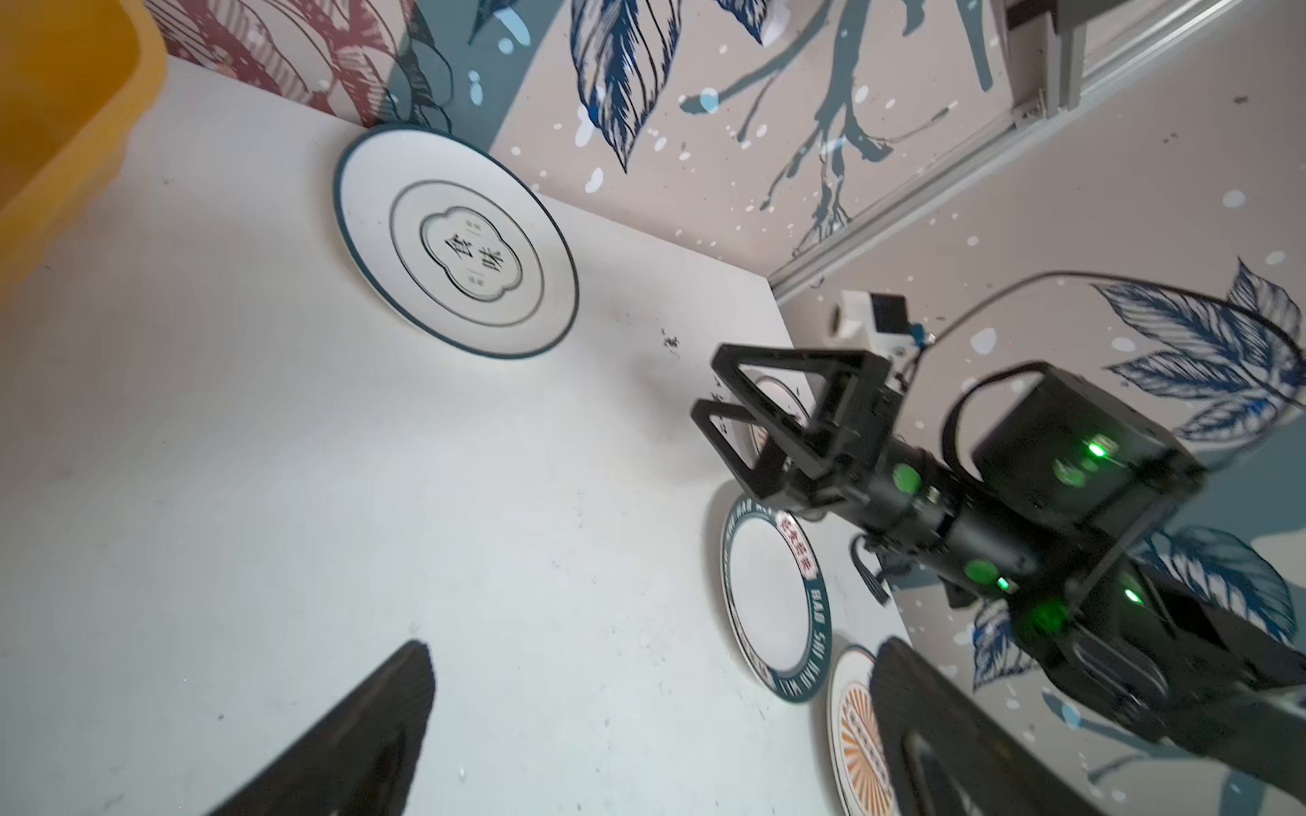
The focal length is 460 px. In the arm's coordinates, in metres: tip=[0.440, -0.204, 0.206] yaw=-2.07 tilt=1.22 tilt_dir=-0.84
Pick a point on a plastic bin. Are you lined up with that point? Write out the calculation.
Plastic bin: at (106, 83)
Going straight down, the gripper lands at: (358, 714)
Offset right in the image ≈ -0.172 m
Offset up in the image ≈ 0.184 m
Image right, in the arm's axes = (cos(yaw), sin(yaw)) = (cos(-2.07), sin(-2.07)) = (-0.479, -0.878)
Image up, in the arm's axes = (-sin(yaw), cos(yaw)) = (0.878, -0.479)
Move = offset right · image right + offset up · image up = -0.172 · (-0.479, -0.878) + 0.184 · (0.878, -0.479) = (0.244, 0.063) m
Target = tip + move = (0.440, -0.204) + (0.244, 0.063) = (0.684, -0.141) m
Distance to move = √(0.244² + 0.063²) = 0.252 m
Lined up (within 0.02 m)? 0.252 ≥ 0.02, so no
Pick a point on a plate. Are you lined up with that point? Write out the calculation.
Plate: at (456, 242)
Going straight down, the gripper lands at: (358, 714)
Offset right in the image ≈ -0.029 m (measured in the arm's xy plane; from this camera angle, the point appears right of the landing spot)
Offset up in the image ≈ 0.277 m
Image right, in the arm's axes = (cos(yaw), sin(yaw)) = (cos(-2.07), sin(-2.07)) = (-0.479, -0.878)
Image up, in the arm's axes = (-sin(yaw), cos(yaw)) = (0.878, -0.479)
Move = offset right · image right + offset up · image up = -0.029 · (-0.479, -0.878) + 0.277 · (0.878, -0.479) = (0.257, -0.107) m
Target = tip + move = (0.440, -0.204) + (0.257, -0.107) = (0.697, -0.311) m
Distance to move = √(0.257² + (-0.107)²) = 0.278 m
Lined up (within 0.02 m)? 0.278 ≥ 0.02, so no
